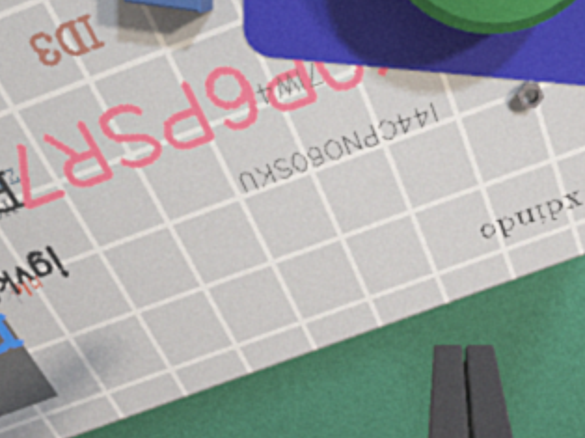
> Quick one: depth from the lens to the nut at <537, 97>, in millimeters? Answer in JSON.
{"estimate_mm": 234}
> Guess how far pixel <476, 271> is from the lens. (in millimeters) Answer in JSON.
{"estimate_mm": 271}
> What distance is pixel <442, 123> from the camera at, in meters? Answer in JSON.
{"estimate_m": 0.248}
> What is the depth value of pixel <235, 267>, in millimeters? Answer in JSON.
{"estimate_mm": 285}
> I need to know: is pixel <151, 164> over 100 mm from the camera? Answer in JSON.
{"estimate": true}
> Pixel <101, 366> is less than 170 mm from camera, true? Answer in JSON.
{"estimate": false}
